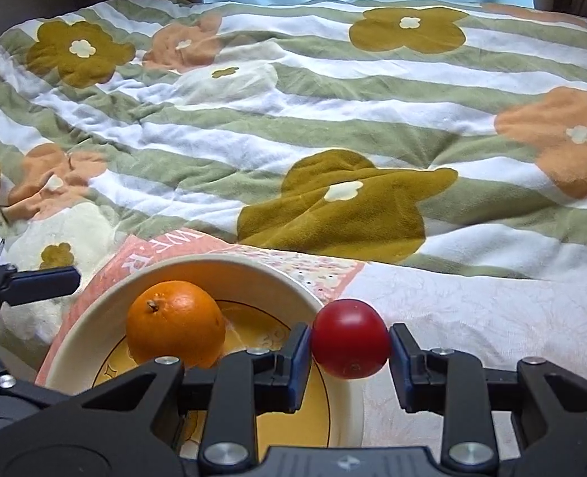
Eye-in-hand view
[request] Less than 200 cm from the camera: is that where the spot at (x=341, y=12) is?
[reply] Yes.
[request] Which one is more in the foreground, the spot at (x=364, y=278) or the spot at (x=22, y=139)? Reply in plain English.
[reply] Between the spot at (x=22, y=139) and the spot at (x=364, y=278), the nearer to the camera turns out to be the spot at (x=364, y=278).
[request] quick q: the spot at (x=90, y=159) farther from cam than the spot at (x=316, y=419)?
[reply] Yes.
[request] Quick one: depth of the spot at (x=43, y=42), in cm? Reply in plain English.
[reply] In camera coordinates, the spot at (x=43, y=42) has a depth of 89.4 cm.
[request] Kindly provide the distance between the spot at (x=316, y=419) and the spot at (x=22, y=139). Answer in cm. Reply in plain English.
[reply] The Euclidean distance from the spot at (x=316, y=419) to the spot at (x=22, y=139) measures 93.5 cm.
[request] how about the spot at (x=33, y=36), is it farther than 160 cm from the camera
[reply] No.
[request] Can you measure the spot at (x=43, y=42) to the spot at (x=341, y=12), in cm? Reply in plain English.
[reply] As the crow flies, the spot at (x=43, y=42) to the spot at (x=341, y=12) is 80.6 cm.
